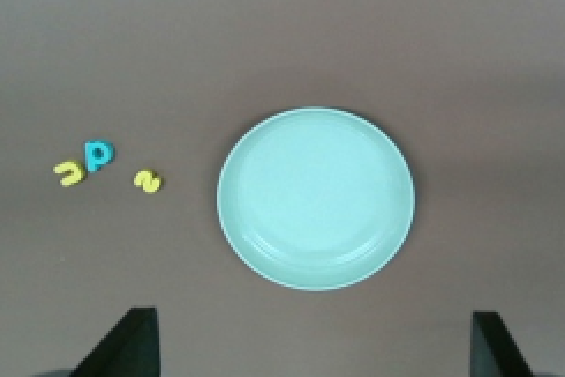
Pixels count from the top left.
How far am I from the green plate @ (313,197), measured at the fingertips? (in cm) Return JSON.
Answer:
{"answer_cm": 39.5}
